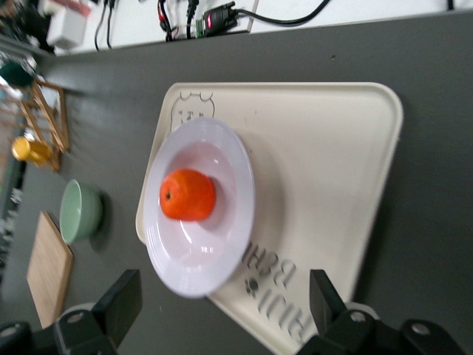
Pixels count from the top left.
Teleop here, how wide is the orange near x=186, y=191 so I can set the jaws? Reply in plain English. Measured across, the orange near x=186, y=191 comes to 6.8 cm.
